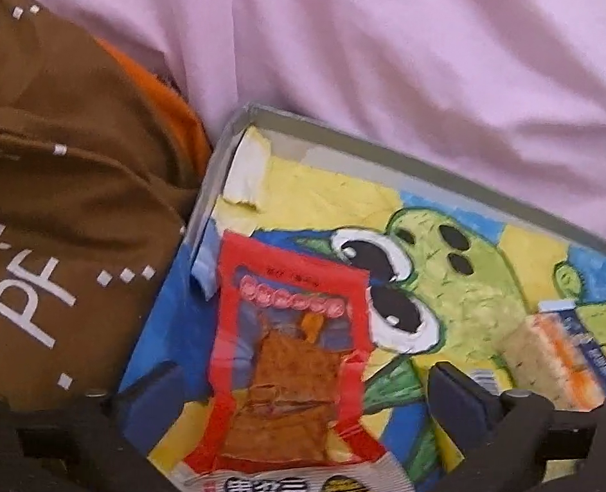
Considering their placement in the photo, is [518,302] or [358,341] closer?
[358,341]

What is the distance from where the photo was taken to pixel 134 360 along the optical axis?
0.145m

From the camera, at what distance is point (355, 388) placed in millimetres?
192

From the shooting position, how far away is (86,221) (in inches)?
6.13

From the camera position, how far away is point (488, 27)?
0.285m

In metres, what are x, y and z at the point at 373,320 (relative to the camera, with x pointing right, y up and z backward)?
(0.036, -0.038, -0.242)

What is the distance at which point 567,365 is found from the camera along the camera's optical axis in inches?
8.48

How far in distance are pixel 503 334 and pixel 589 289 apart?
0.129 meters

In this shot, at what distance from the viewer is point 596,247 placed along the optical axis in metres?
0.353

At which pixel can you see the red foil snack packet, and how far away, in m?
(288, 358), 0.195 m

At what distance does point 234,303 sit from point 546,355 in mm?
158

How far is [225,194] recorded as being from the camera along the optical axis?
26.1 cm

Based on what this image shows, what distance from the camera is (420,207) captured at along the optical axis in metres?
0.323

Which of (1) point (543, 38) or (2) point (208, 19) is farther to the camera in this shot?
(1) point (543, 38)

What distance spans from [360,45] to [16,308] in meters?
0.240

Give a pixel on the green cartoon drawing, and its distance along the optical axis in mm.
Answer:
[478,283], 292 mm

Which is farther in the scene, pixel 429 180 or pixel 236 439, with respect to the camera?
pixel 429 180

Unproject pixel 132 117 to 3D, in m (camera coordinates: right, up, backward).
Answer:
(-0.076, 0.057, -0.200)

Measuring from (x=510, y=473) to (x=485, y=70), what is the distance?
11.36 inches
